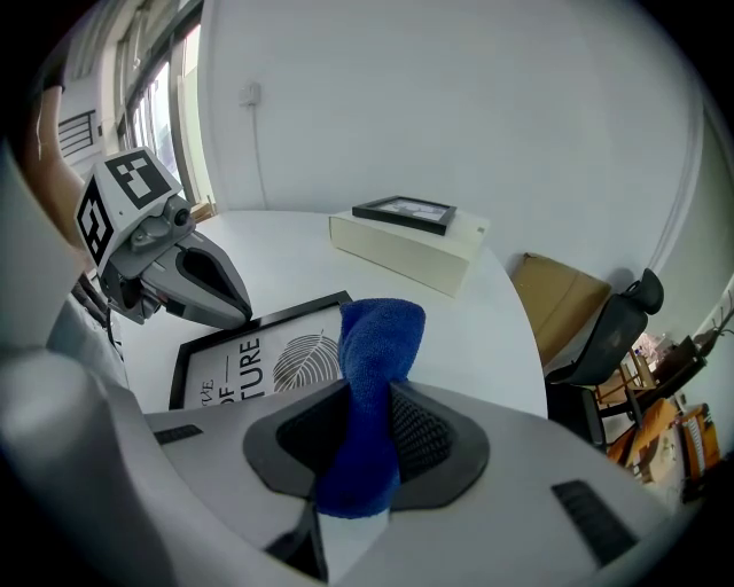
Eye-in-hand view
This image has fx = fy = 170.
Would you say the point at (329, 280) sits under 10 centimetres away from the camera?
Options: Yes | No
No
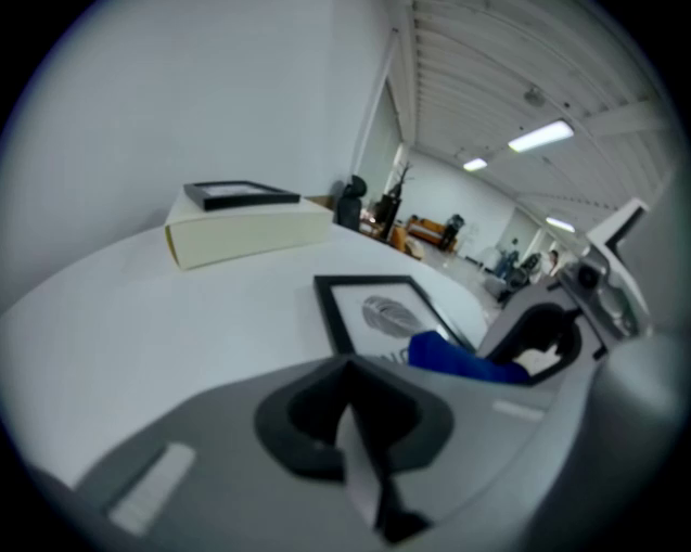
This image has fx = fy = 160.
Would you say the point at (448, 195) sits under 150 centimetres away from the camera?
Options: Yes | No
No
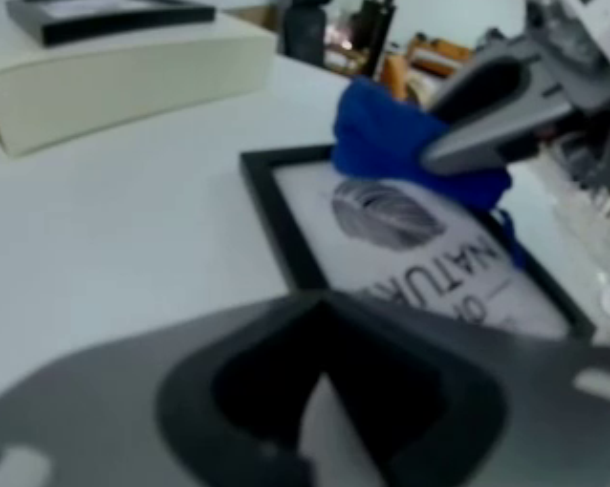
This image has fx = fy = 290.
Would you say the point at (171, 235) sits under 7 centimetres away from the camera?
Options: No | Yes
No
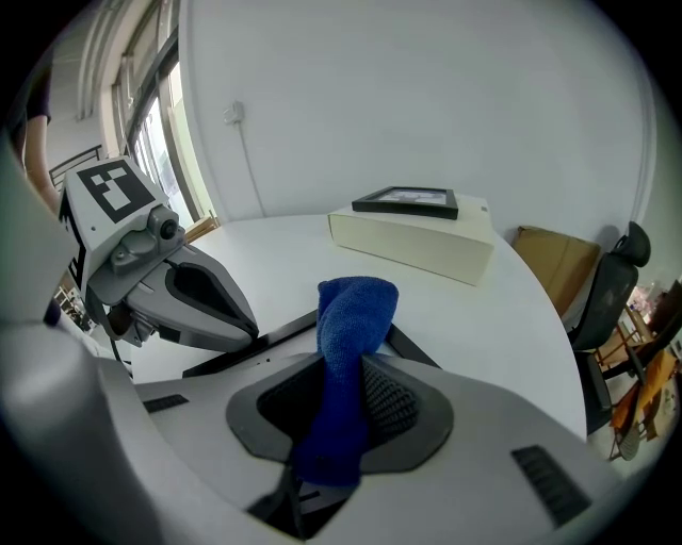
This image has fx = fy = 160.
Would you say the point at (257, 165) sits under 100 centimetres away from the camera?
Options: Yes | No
Yes
